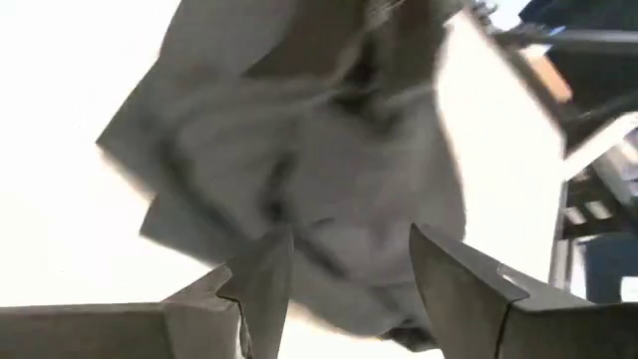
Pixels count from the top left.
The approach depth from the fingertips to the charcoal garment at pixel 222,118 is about 12.8cm.
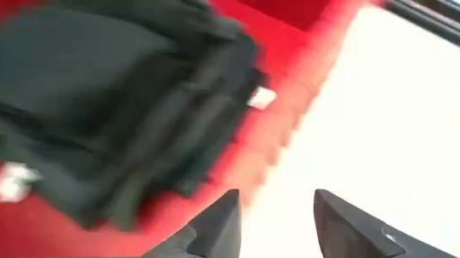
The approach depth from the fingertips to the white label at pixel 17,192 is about 20.9cm.
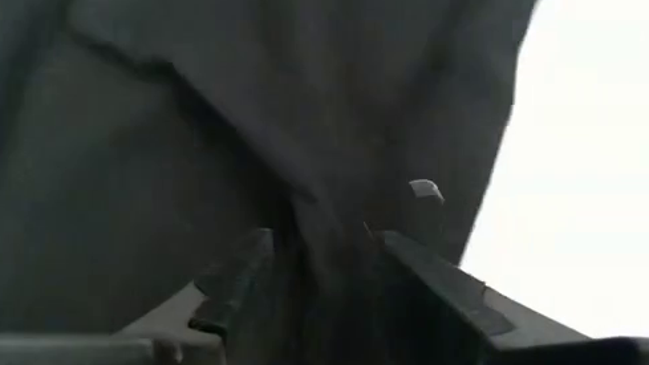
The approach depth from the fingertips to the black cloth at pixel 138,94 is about 4.9cm.
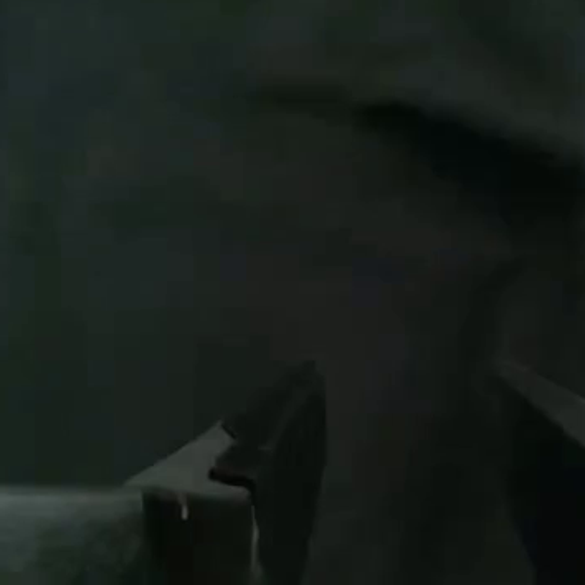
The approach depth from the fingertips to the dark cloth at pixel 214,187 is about 8.0cm.
